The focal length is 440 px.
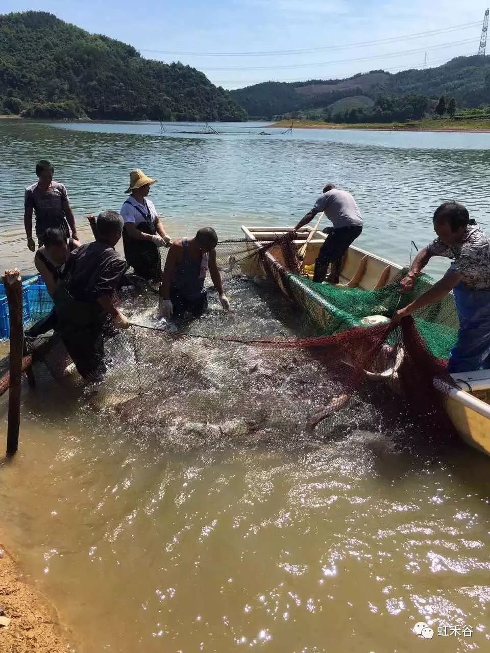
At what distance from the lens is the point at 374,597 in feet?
8.15

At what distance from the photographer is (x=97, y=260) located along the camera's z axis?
12.2ft

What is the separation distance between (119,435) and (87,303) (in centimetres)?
116

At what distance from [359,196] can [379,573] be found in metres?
16.6

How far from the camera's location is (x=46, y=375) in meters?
4.60

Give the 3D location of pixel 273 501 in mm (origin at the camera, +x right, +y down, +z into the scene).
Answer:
(201, 1245, 3123)

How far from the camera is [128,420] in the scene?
389cm

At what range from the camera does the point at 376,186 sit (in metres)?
19.5

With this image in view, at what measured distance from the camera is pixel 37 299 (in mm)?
5441

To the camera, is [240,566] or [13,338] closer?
[240,566]

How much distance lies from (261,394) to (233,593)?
182 centimetres

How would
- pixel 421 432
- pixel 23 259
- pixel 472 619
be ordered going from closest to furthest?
pixel 472 619
pixel 421 432
pixel 23 259

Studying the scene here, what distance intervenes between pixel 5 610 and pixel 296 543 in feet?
5.38

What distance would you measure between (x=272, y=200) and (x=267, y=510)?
49.5 ft

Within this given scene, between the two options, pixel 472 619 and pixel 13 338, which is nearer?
pixel 472 619

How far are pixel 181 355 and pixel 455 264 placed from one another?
2.44 meters

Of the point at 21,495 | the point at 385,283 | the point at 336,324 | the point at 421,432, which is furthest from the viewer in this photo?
the point at 385,283

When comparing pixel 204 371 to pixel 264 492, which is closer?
pixel 264 492

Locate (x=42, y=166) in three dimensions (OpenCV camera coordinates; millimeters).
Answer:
(-2582, -2043, 5598)

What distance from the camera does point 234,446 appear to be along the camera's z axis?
364cm

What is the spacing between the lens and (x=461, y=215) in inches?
130

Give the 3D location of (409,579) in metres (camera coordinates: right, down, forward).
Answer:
(0.97, 1.49, 2.59)

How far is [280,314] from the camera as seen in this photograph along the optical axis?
6.44m
